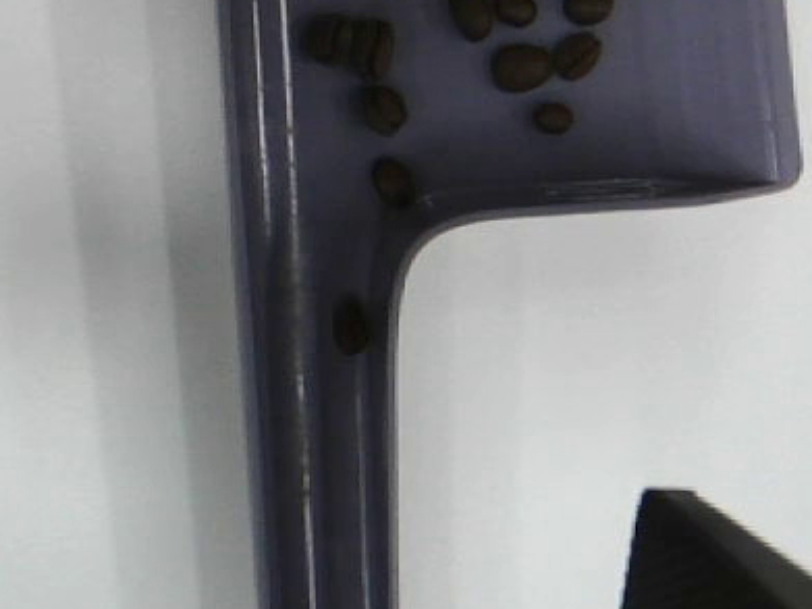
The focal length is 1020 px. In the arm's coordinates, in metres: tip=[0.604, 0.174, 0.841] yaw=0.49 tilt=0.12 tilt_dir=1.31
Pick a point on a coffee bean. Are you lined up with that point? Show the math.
Coffee bean: pixel (520, 67)
Spot straight below the gripper: (262, 303)
Gap right in the image ≈ 0.055 m
Gap up in the image ≈ 0.051 m
Image right, in the arm's axes = (cos(yaw), sin(yaw)) = (cos(0.49), sin(0.49)) = (0.882, 0.471)
Image up, in the arm's axes = (-sin(yaw), cos(yaw)) = (-0.471, 0.882)
Move = gap right × image right + gap up × image up = 0.055 × (0.882, 0.471) + 0.051 × (-0.471, 0.882) = (0.024, 0.071) m
Goal = tip + move = (0.604, 0.174) + (0.024, 0.071) = (0.628, 0.245) m
Distance to move = √(0.024² + 0.071²) = 0.075 m
Lined up (within 0.02 m)? 0.075 ≥ 0.02, so no
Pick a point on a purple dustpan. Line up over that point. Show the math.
Purple dustpan: pixel (686, 107)
Spot straight below the gripper: (262, 303)
Gap right in the image ≈ 0.094 m
Gap up in the image ≈ 0.043 m
Image right, in the arm's axes = (cos(yaw), sin(yaw)) = (cos(0.49), sin(0.49)) = (0.882, 0.471)
Image up, in the arm's axes = (-sin(yaw), cos(yaw)) = (-0.471, 0.882)
Move = gap right × image right + gap up × image up = 0.094 × (0.882, 0.471) + 0.043 × (-0.471, 0.882) = (0.063, 0.082) m
Goal = tip + move = (0.604, 0.174) + (0.063, 0.082) = (0.667, 0.256) m
Distance to move = √(0.063² + 0.082²) = 0.103 m
Lined up to begin with (within 0.02 m)? 0.103 ≥ 0.02, so no
